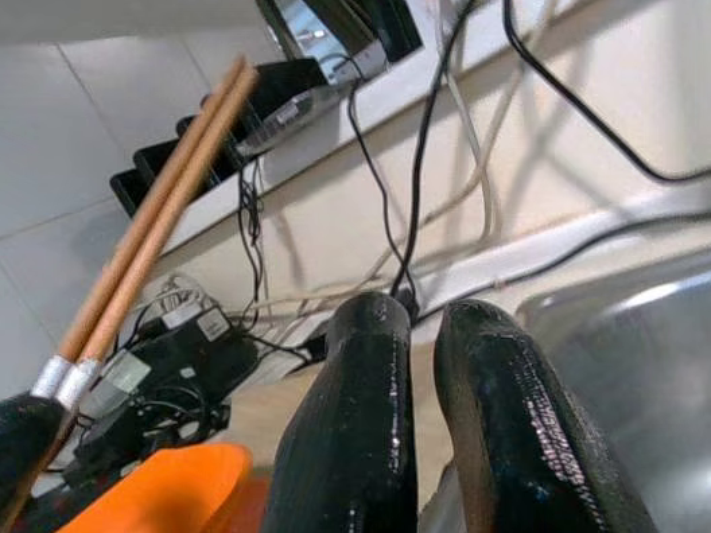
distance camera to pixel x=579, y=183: 48.0 centimeters
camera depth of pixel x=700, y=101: 40.7 centimeters
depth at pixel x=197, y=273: 81.4 centimeters
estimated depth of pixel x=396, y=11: 53.7 centimeters
